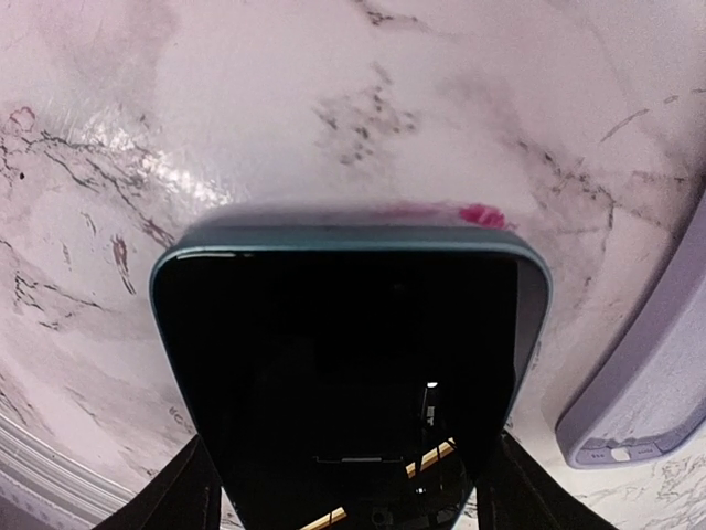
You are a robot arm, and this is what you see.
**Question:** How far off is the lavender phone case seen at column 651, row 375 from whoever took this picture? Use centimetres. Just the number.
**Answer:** 7.9

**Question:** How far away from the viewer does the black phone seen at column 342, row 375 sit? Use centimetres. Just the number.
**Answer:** 7.2

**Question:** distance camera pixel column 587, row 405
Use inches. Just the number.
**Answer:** 3.3

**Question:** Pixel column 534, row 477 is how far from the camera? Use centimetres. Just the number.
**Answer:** 6.5

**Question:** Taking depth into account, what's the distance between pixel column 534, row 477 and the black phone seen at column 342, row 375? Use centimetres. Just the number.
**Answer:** 4.8

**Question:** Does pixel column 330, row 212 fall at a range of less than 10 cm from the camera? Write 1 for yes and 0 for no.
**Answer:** 1

